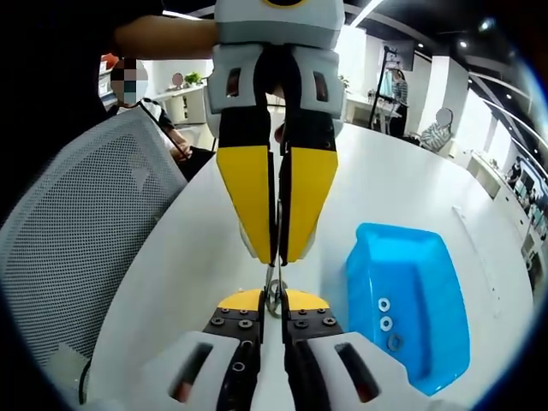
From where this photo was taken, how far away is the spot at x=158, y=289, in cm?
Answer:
14.3
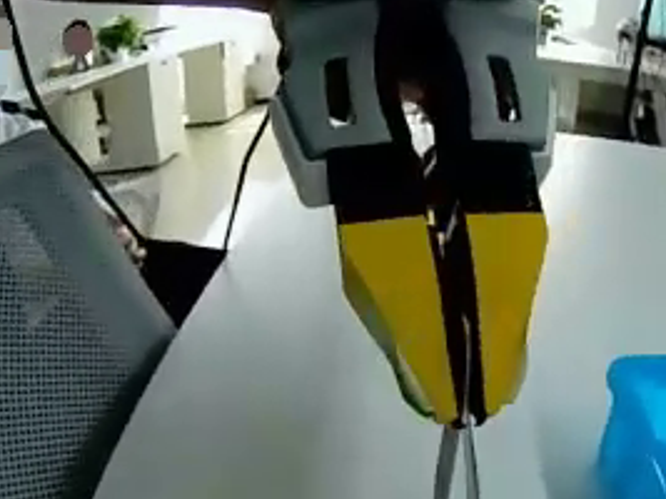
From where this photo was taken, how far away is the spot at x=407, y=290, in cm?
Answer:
11.4
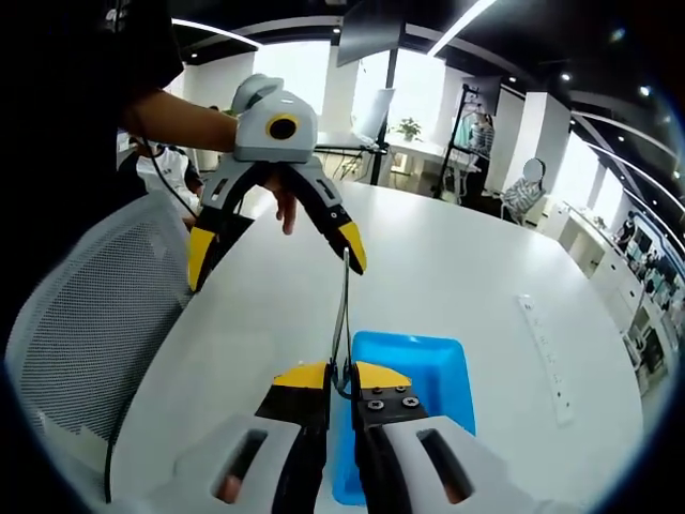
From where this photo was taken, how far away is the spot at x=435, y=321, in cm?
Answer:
30.5
